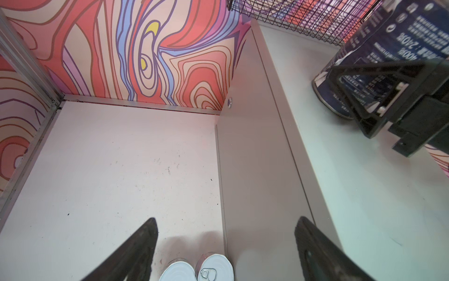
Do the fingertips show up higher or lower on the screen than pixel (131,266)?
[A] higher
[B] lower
A
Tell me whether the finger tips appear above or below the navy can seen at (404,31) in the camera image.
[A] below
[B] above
A
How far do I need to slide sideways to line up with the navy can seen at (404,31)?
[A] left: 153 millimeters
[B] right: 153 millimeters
B
